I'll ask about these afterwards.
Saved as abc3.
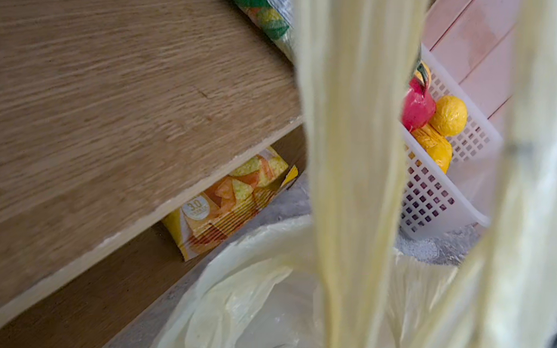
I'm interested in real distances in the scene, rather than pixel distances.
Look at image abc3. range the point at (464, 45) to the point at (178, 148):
547 mm
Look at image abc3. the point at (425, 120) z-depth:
525 mm
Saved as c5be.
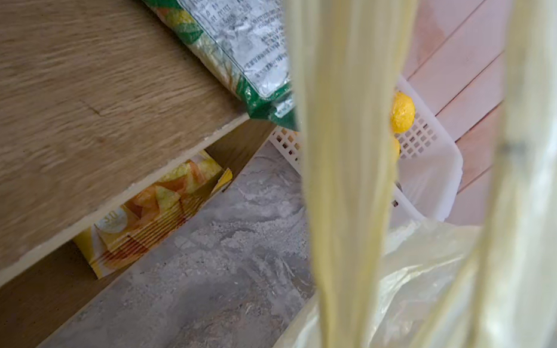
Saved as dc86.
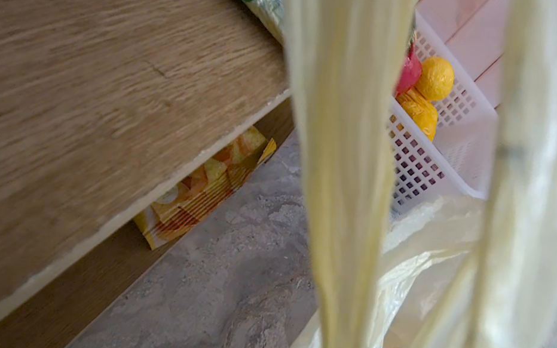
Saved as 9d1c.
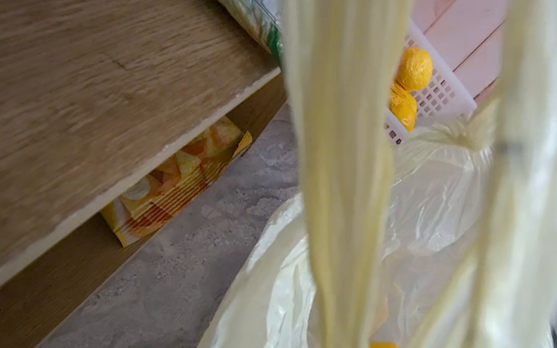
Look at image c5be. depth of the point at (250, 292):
369 mm
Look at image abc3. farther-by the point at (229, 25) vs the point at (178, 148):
63 mm
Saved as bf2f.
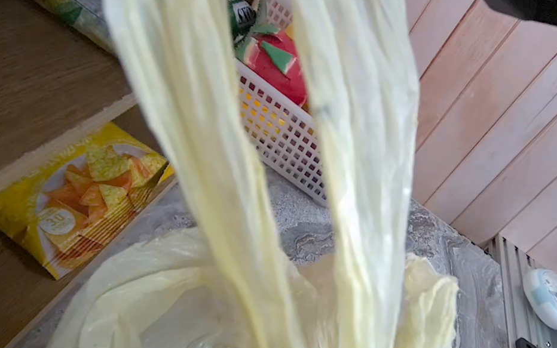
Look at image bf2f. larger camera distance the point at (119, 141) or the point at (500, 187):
the point at (500, 187)
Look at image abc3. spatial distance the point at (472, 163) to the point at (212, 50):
502 mm
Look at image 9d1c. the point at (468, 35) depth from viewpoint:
545 mm
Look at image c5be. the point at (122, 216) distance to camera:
307 mm
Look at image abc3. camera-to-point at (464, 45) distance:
573 mm
